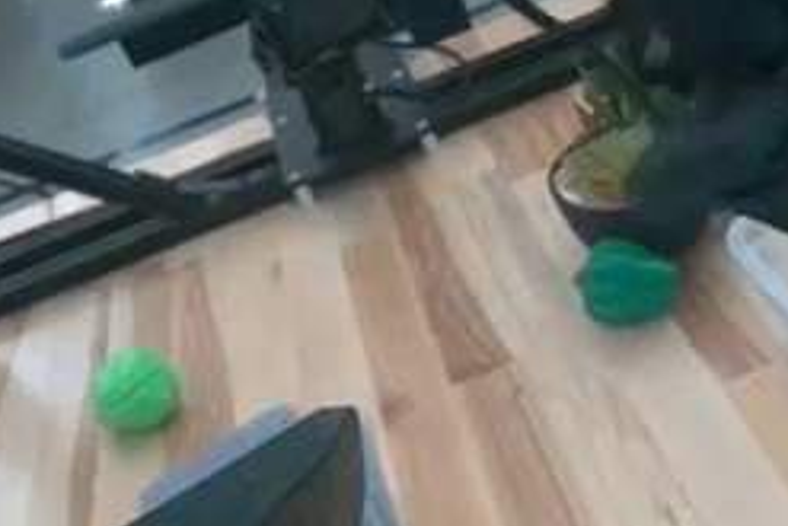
**Hey, how wide's the green ball @ x=135, y=380? [inches] A rough figure will do. Tell me briefly.**
Maybe 2 in.

**How far away does the green ball @ x=135, y=380 sit from the point where this was shot? [inches] A rough figure will do. Tell me briefly.**
Somewhere near 25 in.

